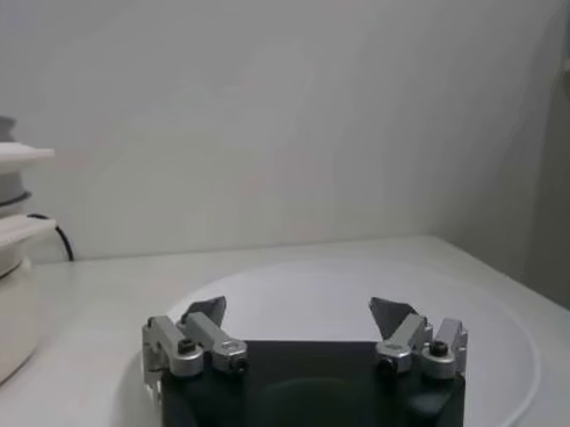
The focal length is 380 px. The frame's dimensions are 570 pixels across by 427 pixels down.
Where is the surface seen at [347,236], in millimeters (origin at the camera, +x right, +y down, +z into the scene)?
(114, 41, 697)

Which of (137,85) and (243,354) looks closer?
(243,354)

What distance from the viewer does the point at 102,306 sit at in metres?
0.461

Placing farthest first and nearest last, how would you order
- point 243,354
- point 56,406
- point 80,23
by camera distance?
point 80,23, point 56,406, point 243,354

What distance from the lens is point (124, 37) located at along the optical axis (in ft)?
1.926

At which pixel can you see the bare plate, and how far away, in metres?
(370,284), 0.444 metres

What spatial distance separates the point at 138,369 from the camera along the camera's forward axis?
1.071 feet

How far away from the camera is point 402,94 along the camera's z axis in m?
0.647

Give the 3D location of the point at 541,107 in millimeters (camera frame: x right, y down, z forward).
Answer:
(458, -189, 677)

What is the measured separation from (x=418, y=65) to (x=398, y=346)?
60.0 centimetres

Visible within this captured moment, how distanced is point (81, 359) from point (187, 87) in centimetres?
43.0

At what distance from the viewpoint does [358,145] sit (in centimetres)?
66.0

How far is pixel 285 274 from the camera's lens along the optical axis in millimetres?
454

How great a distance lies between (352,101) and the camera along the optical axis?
642 mm

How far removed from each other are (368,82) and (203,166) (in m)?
0.310

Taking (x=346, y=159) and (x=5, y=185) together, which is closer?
(x=5, y=185)

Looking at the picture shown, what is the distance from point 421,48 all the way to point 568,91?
285 millimetres

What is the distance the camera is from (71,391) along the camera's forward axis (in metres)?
0.303
